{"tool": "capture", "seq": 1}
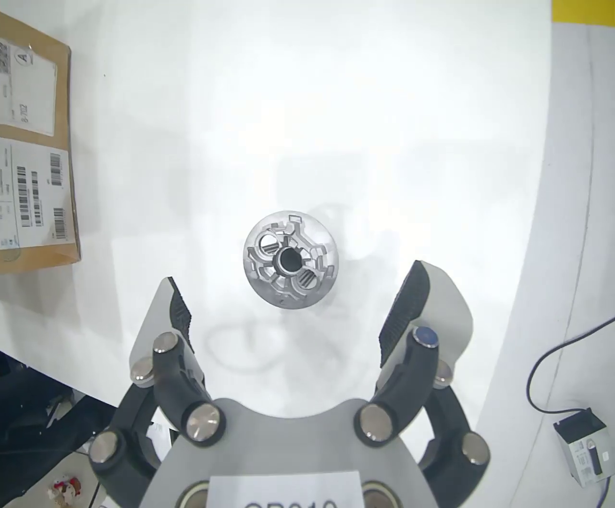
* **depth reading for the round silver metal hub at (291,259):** 13.4 centimeters
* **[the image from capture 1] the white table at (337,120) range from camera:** 16.4 centimeters
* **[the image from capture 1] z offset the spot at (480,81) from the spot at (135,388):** 6.0 centimeters
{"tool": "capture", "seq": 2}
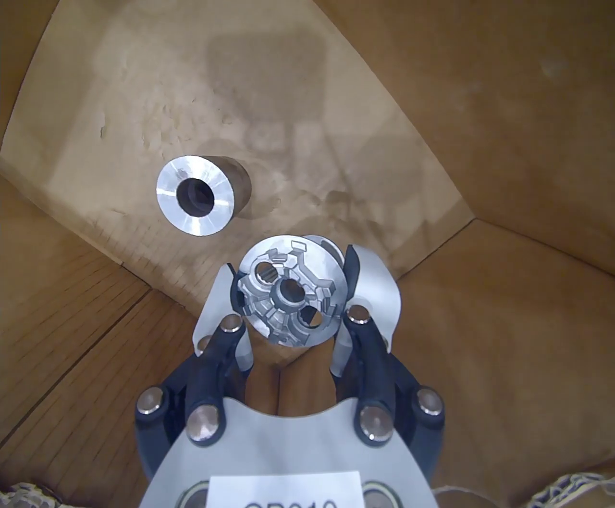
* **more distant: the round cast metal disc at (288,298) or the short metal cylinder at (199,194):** the short metal cylinder
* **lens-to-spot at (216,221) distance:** 11.6 centimeters
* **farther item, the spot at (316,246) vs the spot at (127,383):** the spot at (127,383)
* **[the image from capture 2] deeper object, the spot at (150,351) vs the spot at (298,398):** the spot at (298,398)
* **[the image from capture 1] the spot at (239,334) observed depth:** 22.0 centimeters
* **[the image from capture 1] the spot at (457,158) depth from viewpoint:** 14.7 centimeters
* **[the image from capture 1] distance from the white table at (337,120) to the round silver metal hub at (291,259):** 10.8 centimeters
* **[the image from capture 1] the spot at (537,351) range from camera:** 62.2 centimeters
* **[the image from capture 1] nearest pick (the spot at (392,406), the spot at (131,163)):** the spot at (392,406)
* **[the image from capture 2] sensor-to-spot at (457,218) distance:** 16.7 centimeters
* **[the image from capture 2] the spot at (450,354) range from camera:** 12.2 centimeters
